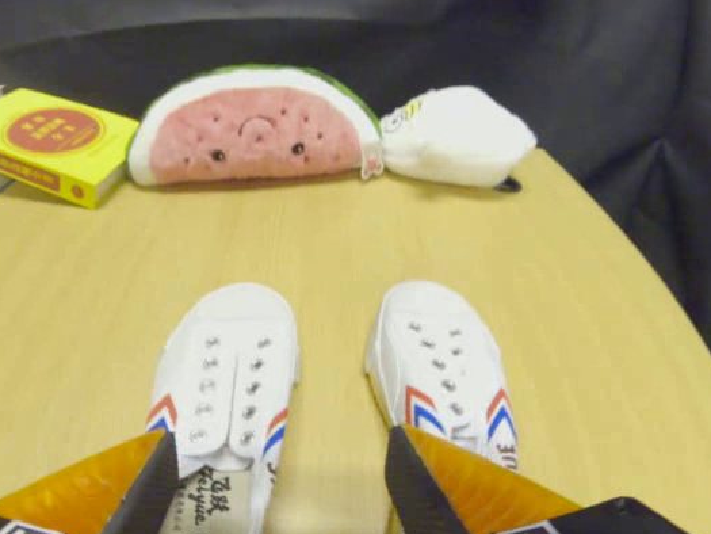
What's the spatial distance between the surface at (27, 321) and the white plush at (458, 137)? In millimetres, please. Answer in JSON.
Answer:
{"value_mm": 489}
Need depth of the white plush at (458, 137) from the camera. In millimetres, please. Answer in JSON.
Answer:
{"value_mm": 475}
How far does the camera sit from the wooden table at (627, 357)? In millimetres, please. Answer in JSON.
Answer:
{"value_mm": 317}
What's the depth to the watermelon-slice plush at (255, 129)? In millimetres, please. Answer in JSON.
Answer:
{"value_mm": 443}
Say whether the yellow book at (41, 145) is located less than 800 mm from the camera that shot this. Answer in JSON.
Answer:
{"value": true}
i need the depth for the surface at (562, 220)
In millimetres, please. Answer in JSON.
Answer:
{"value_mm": 519}
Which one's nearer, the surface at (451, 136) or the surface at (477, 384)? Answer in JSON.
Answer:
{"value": "surface at (477, 384)"}
